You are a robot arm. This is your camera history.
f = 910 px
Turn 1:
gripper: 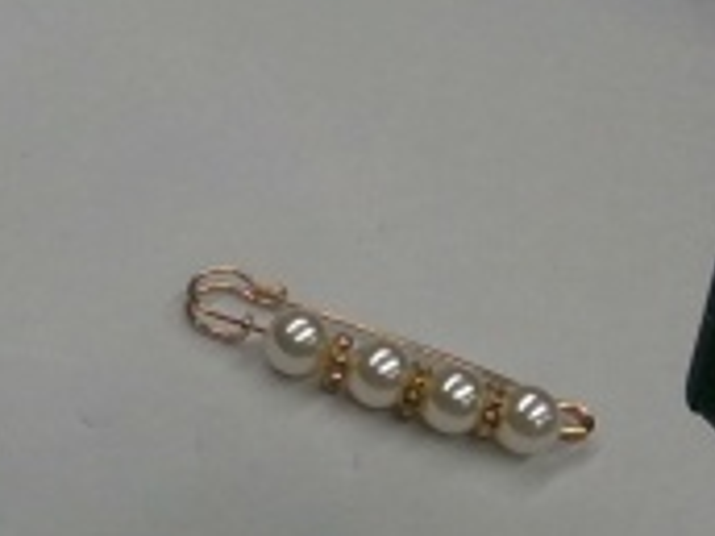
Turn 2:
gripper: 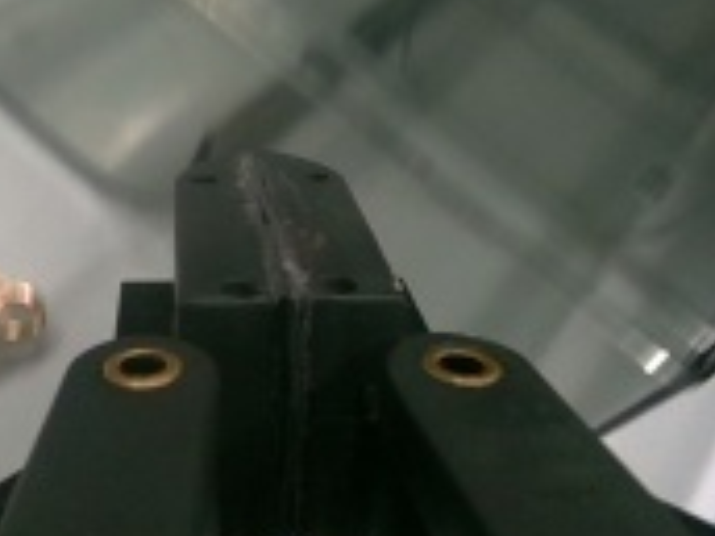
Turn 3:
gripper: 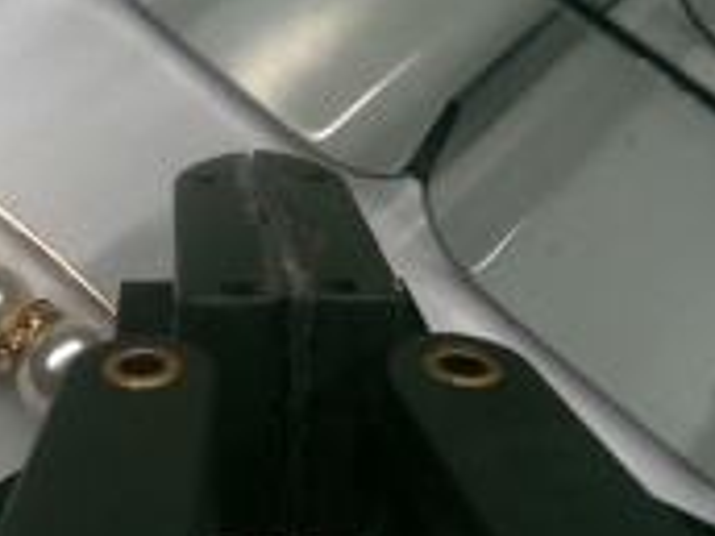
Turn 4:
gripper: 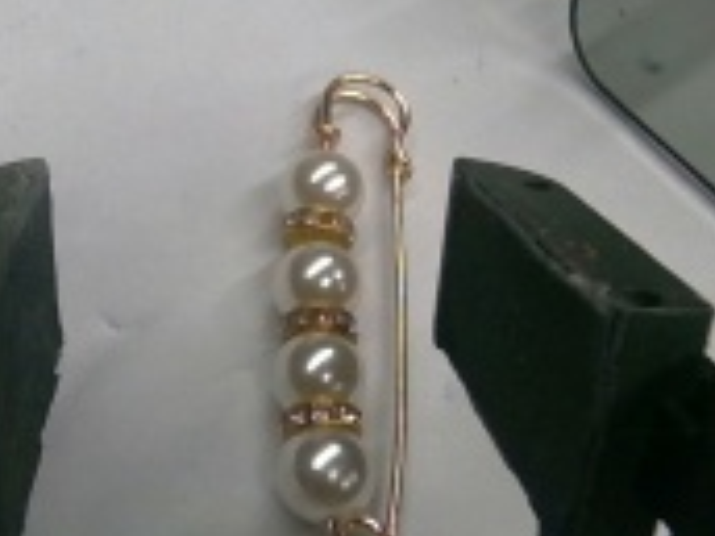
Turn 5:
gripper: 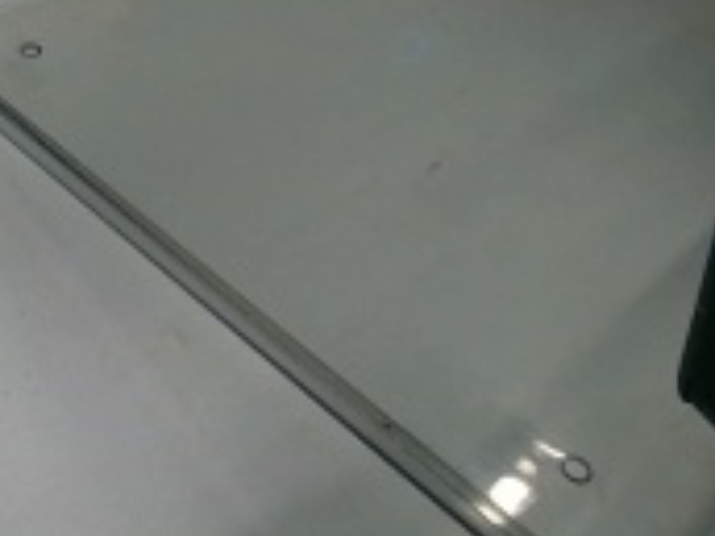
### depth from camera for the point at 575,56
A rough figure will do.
20 cm

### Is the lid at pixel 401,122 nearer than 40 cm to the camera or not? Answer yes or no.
Yes

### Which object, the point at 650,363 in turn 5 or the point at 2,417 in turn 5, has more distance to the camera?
The point at 650,363 in turn 5

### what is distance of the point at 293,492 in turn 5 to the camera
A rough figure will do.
11 cm

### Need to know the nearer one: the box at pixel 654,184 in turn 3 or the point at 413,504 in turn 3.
The point at 413,504 in turn 3

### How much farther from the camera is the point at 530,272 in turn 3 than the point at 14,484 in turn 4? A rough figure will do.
5 cm

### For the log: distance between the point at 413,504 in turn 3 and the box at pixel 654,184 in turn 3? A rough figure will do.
8 cm

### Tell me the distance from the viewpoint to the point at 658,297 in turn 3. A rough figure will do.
12 cm

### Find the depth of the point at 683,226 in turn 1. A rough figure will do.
22 cm

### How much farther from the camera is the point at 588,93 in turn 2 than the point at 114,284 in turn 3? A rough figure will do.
9 cm

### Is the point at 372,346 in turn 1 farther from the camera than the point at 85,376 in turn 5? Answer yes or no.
Yes

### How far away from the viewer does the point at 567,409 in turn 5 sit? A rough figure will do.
14 cm

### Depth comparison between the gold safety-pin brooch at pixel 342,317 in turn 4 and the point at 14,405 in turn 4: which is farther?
The gold safety-pin brooch at pixel 342,317 in turn 4

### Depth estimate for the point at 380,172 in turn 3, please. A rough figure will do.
12 cm

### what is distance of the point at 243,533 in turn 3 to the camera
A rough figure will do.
8 cm

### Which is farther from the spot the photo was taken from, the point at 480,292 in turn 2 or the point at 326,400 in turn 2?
The point at 480,292 in turn 2

